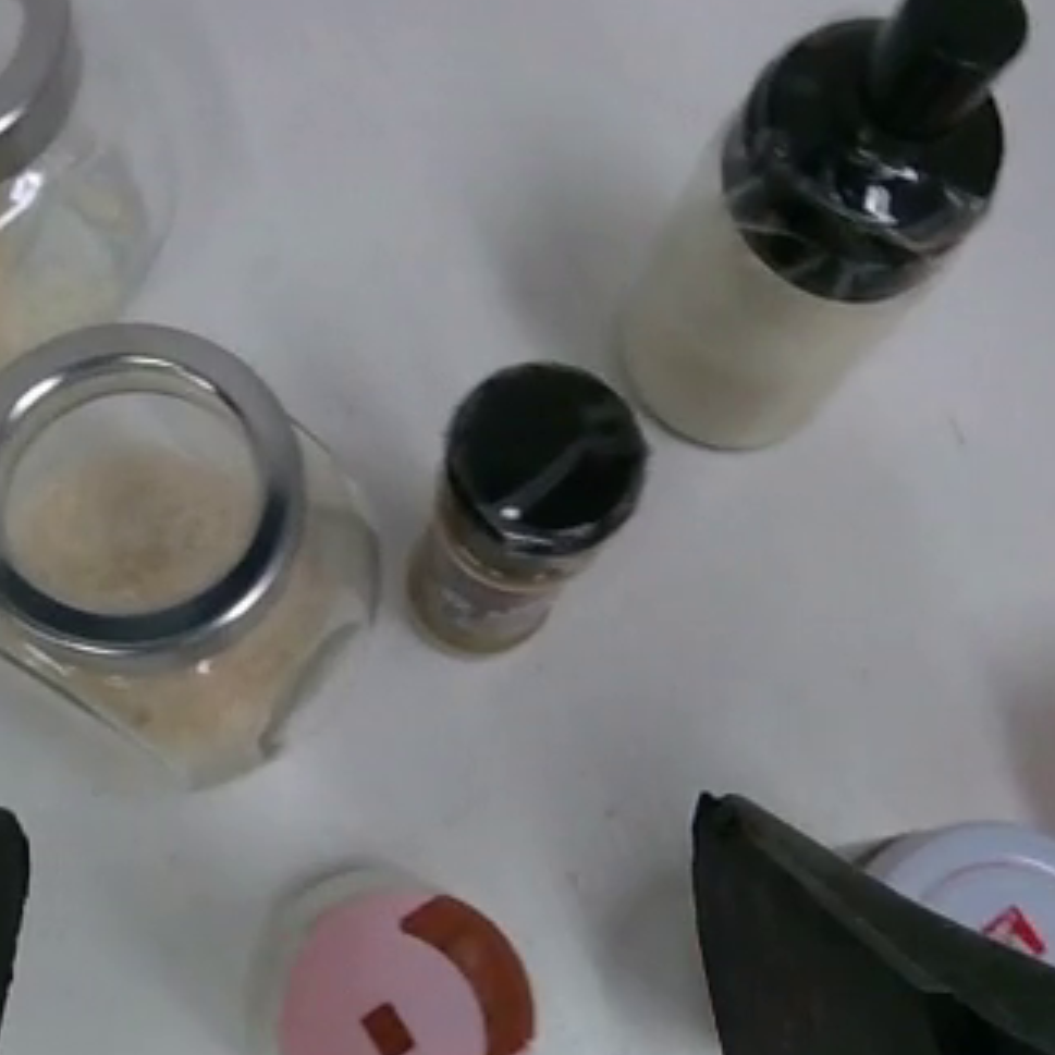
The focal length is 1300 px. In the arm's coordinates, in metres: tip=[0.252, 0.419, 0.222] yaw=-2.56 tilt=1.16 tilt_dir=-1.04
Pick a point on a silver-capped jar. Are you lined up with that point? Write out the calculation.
Silver-capped jar: pixel (1001, 899)
Spot straight below the gripper: (325, 904)
Offset right in the image ≈ 0.133 m
Offset up in the image ≈ 0.001 m
Image right, in the arm's axes = (cos(yaw), sin(yaw)) = (cos(-2.56), sin(-2.56)) = (-0.836, -0.549)
Image up, in the arm's axes = (-sin(yaw), cos(yaw)) = (0.549, -0.836)
Move = offset right × image right + offset up × image up = 0.133 × (-0.836, -0.549) + 0.001 × (0.549, -0.836) = (-0.111, -0.074) m
Goal = tip + move = (0.252, 0.419) + (-0.111, -0.074) = (0.141, 0.345) m
Distance to move = √((-0.111)² + (-0.074)²) = 0.133 m
Lined up (within 0.02 m)? 0.133 ≥ 0.02, so no
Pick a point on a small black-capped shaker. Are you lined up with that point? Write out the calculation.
Small black-capped shaker: pixel (520, 511)
Spot straight below the gripper: (325, 904)
Offset right in the image ≈ 0.038 m
Offset up in the image ≈ 0.076 m
Image right, in the arm's axes = (cos(yaw), sin(yaw)) = (cos(-2.56), sin(-2.56)) = (-0.836, -0.549)
Image up, in the arm's axes = (-sin(yaw), cos(yaw)) = (0.549, -0.836)
Move = offset right × image right + offset up × image up = 0.038 × (-0.836, -0.549) + 0.076 × (0.549, -0.836) = (0.010, -0.084) m
Goal = tip + move = (0.252, 0.419) + (0.010, -0.084) = (0.262, 0.335) m
Distance to move = √(0.010² + (-0.084)²) = 0.085 m
Lined up (within 0.02 m)? 0.085 ≥ 0.02, so no
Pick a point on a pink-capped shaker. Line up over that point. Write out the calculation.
Pink-capped shaker: pixel (403, 1014)
Spot straight below the gripper: (325, 904)
Offset right in the image ≈ 0.013 m
Offset up in the image ≈ -0.018 m
Image right, in the arm's axes = (cos(yaw), sin(yaw)) = (cos(-2.56), sin(-2.56)) = (-0.836, -0.549)
Image up, in the arm's axes = (-sin(yaw), cos(yaw)) = (0.549, -0.836)
Move = offset right × image right + offset up × image up = 0.013 × (-0.836, -0.549) + (-0.018) × (0.549, -0.836) = (-0.021, 0.008) m
Goal = tip + move = (0.252, 0.419) + (-0.021, 0.008) = (0.231, 0.427) m
Distance to move = √((-0.021)² + 0.008²) = 0.022 m
Lined up before the move (within 0.02 m)? 0.022 ≥ 0.02, so no
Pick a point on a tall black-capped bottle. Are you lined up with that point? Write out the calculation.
Tall black-capped bottle: pixel (821, 213)
Spot straight below the gripper: (325, 904)
Offset right in the image ≈ 0.103 m
Offset up in the image ≈ 0.142 m
Image right, in the arm's axes = (cos(yaw), sin(yaw)) = (cos(-2.56), sin(-2.56)) = (-0.836, -0.549)
Image up, in the arm's axes = (-sin(yaw), cos(yaw)) = (0.549, -0.836)
Move = offset right × image right + offset up × image up = 0.103 × (-0.836, -0.549) + 0.142 × (0.549, -0.836) = (-0.008, -0.175) m
Goal = tip + move = (0.252, 0.419) + (-0.008, -0.175) = (0.244, 0.244) m
Distance to move = √((-0.008)² + (-0.175)²) = 0.175 m
Lined up (within 0.02 m)? 0.175 ≥ 0.02, so no
